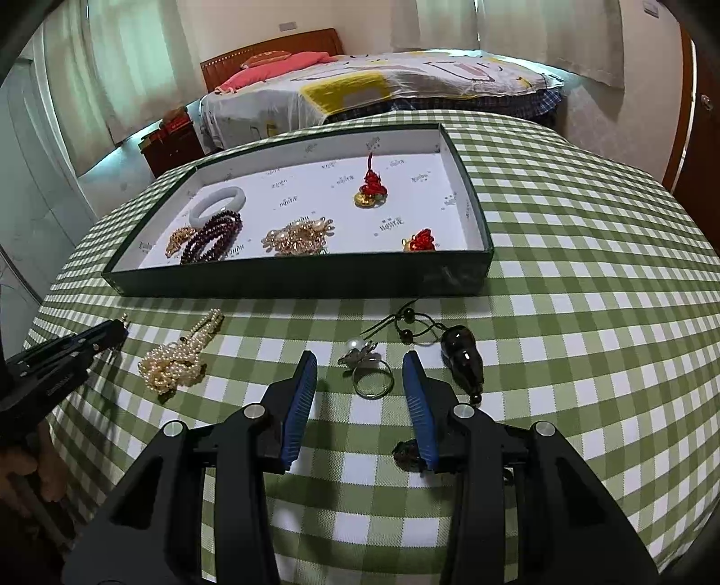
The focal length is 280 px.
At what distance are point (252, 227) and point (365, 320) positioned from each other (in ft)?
0.479

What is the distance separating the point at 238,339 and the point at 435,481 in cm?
13.3

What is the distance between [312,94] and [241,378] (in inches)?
22.32

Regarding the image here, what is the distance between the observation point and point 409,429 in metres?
0.111

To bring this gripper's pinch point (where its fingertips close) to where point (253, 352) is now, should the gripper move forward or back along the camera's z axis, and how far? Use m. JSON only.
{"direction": "forward", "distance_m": 0.020}

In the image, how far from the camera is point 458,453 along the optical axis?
0.206 feet

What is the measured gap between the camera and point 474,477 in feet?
0.167

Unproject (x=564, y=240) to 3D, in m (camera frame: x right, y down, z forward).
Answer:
(0.157, -0.039, 0.169)

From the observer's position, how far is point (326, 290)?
0.160m

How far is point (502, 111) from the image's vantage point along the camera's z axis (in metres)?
0.791

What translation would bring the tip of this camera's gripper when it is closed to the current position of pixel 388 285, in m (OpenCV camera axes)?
(0.014, -0.039, 0.021)

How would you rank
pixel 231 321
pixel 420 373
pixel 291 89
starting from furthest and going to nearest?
pixel 291 89 > pixel 231 321 > pixel 420 373

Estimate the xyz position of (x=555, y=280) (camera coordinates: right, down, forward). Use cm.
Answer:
(12.7, -0.7, 14.8)

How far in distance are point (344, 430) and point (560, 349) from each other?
0.394 feet

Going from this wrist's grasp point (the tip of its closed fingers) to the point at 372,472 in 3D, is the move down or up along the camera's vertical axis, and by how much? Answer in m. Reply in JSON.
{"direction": "down", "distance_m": 0.041}

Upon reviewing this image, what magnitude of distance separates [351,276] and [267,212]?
0.143 m

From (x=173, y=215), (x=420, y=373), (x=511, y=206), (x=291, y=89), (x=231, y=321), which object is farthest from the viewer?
(x=291, y=89)

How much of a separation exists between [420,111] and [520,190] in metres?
0.328

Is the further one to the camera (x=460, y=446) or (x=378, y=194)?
(x=378, y=194)

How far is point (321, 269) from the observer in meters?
0.145

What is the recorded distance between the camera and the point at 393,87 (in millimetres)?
538

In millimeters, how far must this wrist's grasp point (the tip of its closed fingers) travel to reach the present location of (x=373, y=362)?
8

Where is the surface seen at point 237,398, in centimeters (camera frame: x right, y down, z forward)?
(-6.6, 5.8, 13.1)

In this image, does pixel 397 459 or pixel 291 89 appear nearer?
pixel 397 459

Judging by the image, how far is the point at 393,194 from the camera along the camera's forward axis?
227 millimetres

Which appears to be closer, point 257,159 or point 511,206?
point 511,206

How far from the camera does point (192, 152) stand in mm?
1658
